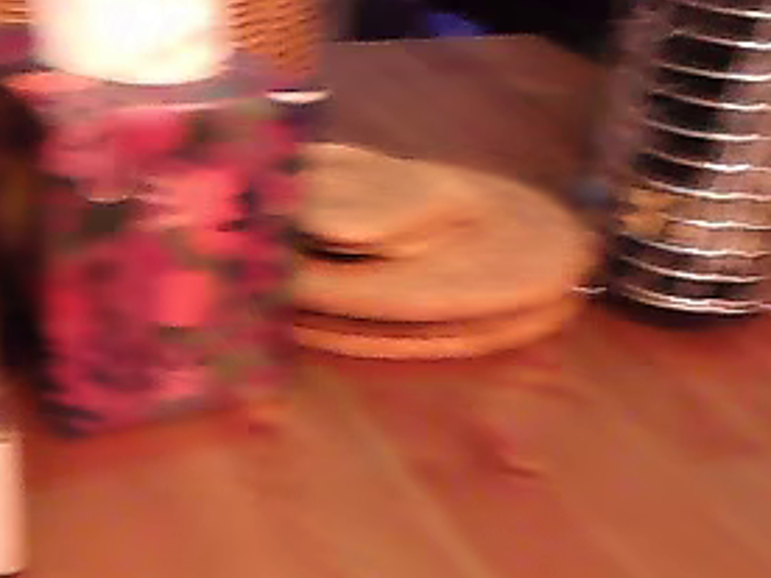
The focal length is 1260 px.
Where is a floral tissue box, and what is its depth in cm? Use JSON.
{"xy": [132, 202], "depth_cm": 41.9}
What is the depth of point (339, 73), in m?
0.891
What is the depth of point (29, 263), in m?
0.438
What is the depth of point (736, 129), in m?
0.522
